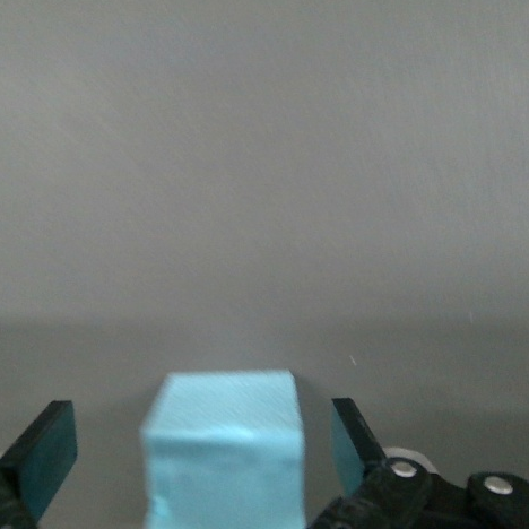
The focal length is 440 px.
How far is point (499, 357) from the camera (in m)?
0.200
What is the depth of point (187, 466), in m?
0.157
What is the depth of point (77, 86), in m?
0.200
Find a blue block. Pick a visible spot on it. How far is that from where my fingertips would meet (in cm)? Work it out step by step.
Where the fingertips would meet: at (204, 428), depth: about 16.4 cm
Blue block: at (223, 454), depth: about 15.6 cm
Forward = object depth - fingertip depth = 15.6 - 16.4 = -0.8 cm
Right of the fingertips: about 0.7 cm
Down from the fingertips: about 0.7 cm
Straight-line distance = sqrt(forward^2 + right^2 + down^2) = sqrt((-0.8)^2 + 0.7^2 + 0.7^2) = 1.3 cm
